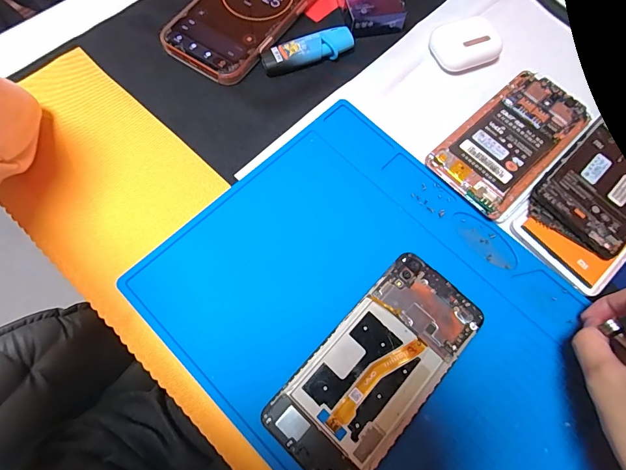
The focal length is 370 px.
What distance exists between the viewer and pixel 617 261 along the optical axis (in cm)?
27.2

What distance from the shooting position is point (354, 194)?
0.289 m

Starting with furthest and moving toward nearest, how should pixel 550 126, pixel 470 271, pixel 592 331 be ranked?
pixel 550 126, pixel 470 271, pixel 592 331

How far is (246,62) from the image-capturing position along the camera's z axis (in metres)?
0.313

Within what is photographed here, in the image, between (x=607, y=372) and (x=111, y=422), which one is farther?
(x=111, y=422)

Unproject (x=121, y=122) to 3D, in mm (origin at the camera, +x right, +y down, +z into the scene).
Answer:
(-156, -92, 299)

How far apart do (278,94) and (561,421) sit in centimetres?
31.7

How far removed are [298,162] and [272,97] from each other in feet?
0.224

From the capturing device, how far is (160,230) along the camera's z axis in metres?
0.266

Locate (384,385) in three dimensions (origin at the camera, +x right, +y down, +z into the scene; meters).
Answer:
(0.046, 0.096, 0.235)

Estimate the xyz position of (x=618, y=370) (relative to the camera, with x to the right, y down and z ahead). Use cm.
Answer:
(16.1, 7.2, 19.4)

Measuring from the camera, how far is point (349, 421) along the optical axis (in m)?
0.227

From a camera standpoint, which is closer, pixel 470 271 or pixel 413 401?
pixel 413 401

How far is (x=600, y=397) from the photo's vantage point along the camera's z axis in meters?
0.192

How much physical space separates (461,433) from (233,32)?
0.357 meters

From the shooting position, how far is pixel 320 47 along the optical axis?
1.052 feet

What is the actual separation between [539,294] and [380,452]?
0.516 ft

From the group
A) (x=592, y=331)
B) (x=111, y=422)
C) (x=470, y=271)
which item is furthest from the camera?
(x=111, y=422)

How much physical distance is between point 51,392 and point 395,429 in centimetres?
43.0

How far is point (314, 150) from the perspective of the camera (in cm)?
29.5

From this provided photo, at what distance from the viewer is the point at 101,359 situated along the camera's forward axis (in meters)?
0.468

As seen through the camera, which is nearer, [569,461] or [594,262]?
[569,461]

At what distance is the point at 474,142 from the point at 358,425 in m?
0.229
